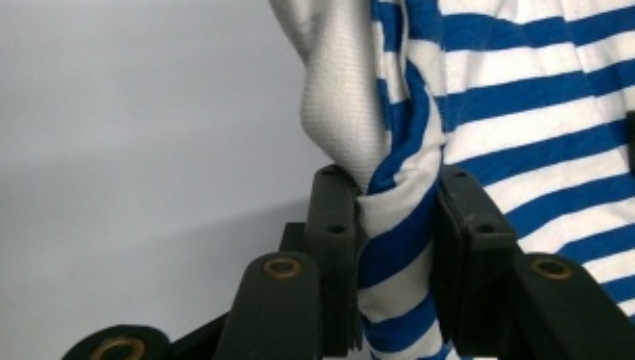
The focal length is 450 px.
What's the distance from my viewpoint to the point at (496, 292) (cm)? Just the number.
7.4
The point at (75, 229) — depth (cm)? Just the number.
23.2
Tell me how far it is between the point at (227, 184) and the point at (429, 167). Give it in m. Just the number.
0.186
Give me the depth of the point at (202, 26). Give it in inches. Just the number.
10.8
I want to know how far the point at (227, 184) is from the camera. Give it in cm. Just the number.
25.9
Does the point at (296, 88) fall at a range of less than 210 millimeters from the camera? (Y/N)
N
